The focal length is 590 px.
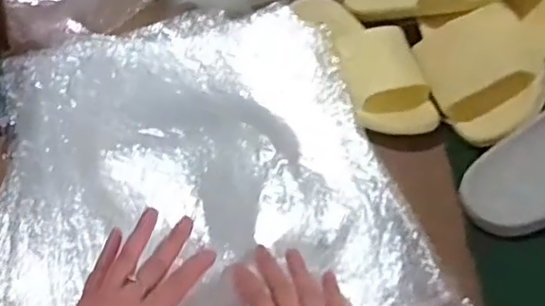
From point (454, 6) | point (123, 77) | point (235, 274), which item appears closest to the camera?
point (235, 274)

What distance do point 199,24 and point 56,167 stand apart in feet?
0.900

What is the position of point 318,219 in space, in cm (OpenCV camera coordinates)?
(4.0, 6.3, 59.0)

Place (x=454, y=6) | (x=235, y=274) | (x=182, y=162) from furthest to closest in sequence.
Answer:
(x=454, y=6) → (x=182, y=162) → (x=235, y=274)

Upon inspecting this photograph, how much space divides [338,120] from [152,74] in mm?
219

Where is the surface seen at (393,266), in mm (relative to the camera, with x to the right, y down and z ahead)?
(104, 101, 570)

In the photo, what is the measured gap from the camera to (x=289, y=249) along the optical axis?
57.4cm

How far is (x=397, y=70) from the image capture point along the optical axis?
718 millimetres

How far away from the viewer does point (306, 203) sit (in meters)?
0.598

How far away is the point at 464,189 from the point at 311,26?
243 mm

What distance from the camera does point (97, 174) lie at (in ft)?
1.922

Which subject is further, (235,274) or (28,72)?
(28,72)

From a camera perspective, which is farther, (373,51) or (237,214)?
(373,51)

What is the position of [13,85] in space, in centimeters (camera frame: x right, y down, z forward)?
(-30.8, -7.9, 65.5)

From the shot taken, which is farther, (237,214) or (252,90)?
(252,90)

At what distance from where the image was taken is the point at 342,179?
2.002 ft

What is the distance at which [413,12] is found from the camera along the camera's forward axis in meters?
0.785

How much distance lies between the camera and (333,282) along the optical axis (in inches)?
21.92

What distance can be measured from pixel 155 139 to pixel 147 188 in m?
0.059

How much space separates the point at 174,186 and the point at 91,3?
39.5cm

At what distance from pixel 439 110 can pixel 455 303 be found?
0.242 meters

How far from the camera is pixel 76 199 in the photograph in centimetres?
56.6

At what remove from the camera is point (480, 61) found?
28.31 inches
